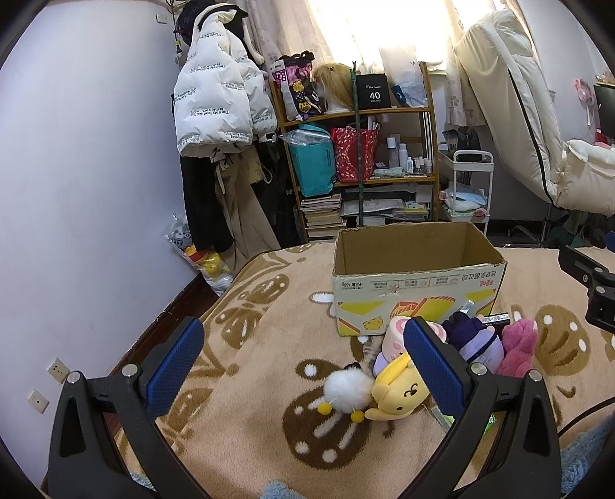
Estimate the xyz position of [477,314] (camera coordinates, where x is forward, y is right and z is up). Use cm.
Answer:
(27.3, 25.7, -9.5)

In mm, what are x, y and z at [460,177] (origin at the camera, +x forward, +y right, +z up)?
(959, 781, 364)

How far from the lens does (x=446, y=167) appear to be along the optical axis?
0.93 m

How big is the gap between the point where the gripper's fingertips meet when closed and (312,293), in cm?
31.4

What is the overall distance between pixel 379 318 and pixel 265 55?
4.329 feet

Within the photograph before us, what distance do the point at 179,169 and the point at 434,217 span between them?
1.34 metres

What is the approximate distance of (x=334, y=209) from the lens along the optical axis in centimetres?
110.5

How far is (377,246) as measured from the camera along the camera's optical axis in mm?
401

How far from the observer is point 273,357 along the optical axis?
327 millimetres

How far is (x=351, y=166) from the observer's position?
991 mm

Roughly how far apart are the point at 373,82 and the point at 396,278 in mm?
934

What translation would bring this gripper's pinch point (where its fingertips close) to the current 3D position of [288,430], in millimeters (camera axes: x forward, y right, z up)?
(93, -19, -182)

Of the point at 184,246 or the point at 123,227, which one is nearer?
the point at 123,227

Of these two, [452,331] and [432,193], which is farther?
[432,193]

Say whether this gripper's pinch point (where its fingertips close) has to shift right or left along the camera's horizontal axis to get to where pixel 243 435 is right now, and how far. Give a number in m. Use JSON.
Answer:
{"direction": "left", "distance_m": 0.076}

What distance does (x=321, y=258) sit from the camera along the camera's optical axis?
21.69 inches

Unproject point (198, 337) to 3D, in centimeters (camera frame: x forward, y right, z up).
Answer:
(9.6, -4.9, -4.0)

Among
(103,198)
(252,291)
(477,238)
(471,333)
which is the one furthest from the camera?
(103,198)

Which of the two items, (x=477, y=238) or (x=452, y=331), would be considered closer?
(x=452, y=331)

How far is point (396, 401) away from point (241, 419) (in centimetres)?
19.3

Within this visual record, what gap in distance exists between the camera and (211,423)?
0.24 meters

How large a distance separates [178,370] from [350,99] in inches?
43.31

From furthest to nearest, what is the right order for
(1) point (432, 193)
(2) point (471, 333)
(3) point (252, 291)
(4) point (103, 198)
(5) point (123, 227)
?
(1) point (432, 193), (5) point (123, 227), (4) point (103, 198), (3) point (252, 291), (2) point (471, 333)

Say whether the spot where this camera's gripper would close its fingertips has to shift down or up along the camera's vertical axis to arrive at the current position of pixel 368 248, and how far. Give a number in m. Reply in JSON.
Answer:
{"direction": "up", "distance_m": 0.038}

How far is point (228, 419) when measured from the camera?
0.795ft

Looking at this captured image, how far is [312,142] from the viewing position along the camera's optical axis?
3.049 ft

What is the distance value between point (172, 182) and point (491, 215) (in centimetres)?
187.2
